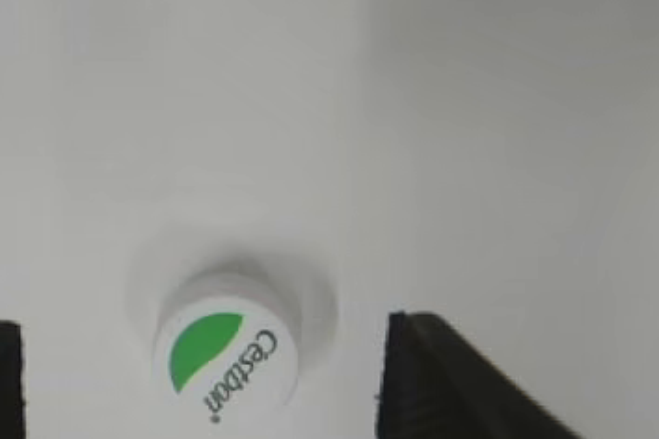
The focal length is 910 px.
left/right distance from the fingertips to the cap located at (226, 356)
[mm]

6 mm right

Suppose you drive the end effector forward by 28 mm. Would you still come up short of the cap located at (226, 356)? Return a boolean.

true

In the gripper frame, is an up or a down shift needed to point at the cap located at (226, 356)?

down

